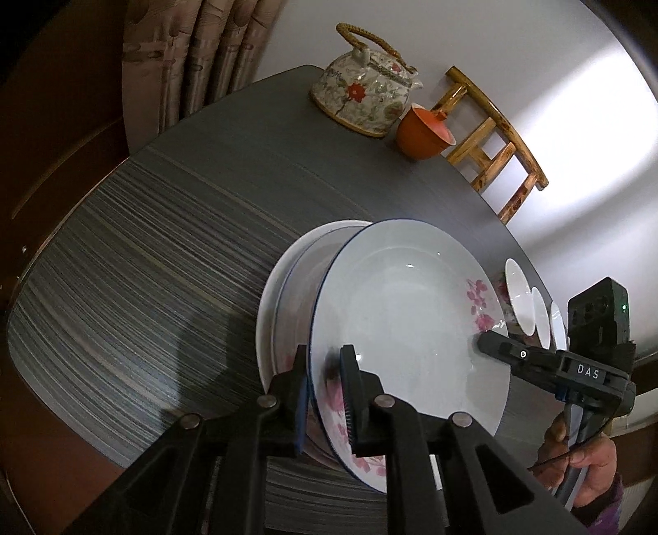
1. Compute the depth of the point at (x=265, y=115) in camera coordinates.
about 23.0 centimeters
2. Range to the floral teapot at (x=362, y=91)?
about 23.6 centimeters
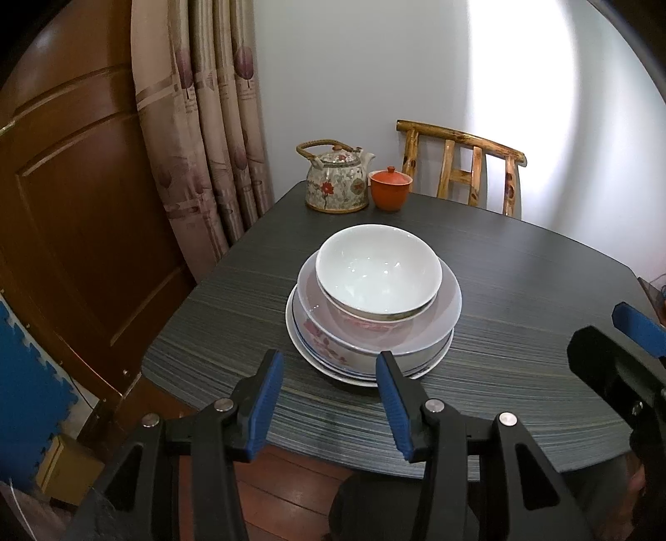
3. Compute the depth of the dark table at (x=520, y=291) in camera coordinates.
about 32.8 centimeters
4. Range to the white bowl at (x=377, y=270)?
about 23.5 centimeters
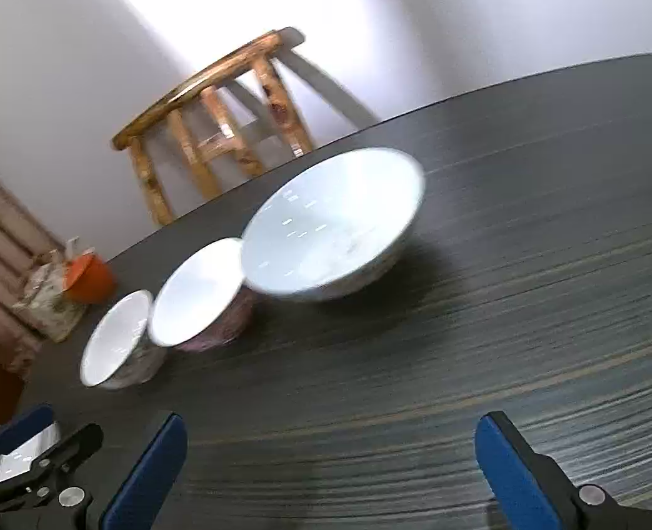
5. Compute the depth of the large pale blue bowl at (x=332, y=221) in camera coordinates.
about 33.1 centimeters
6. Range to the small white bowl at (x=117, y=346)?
about 36.9 centimeters
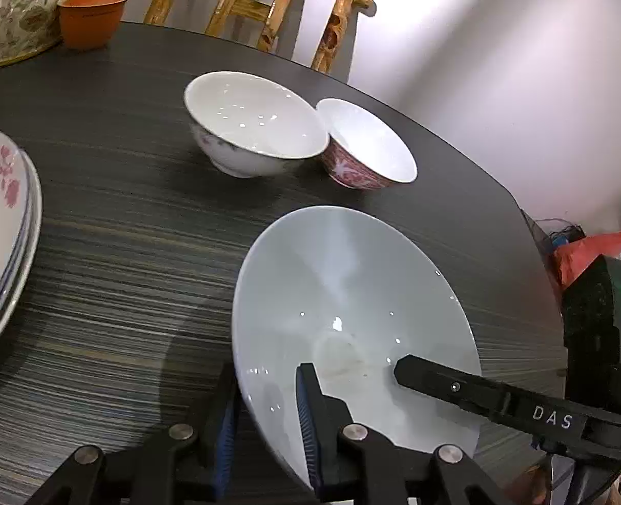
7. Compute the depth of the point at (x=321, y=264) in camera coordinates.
about 17.8 centimeters
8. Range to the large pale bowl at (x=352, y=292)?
about 19.4 centimeters
